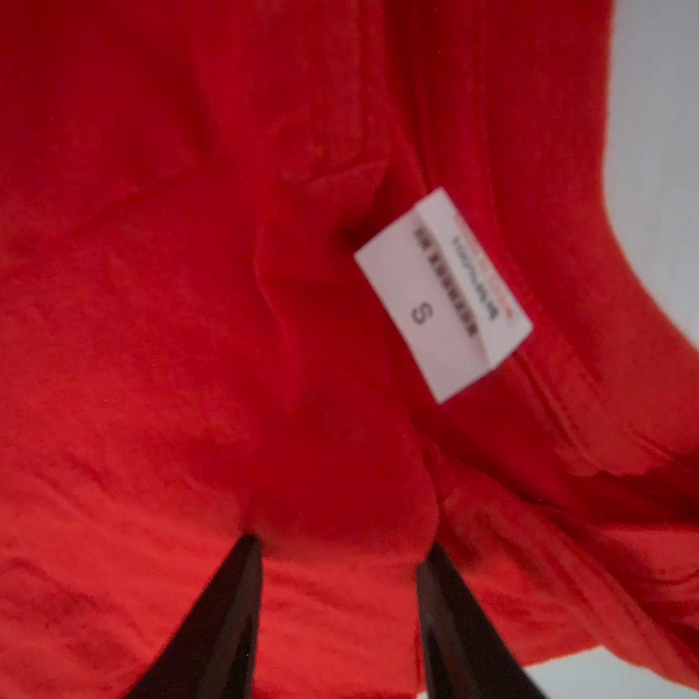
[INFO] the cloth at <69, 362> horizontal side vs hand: Left
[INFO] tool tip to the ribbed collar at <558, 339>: 7 cm
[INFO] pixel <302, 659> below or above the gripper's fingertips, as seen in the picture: Below
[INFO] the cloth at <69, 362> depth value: 8 cm
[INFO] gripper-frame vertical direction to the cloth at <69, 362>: Up
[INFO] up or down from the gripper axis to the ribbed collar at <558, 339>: Up
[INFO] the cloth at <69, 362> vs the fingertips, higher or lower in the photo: Higher
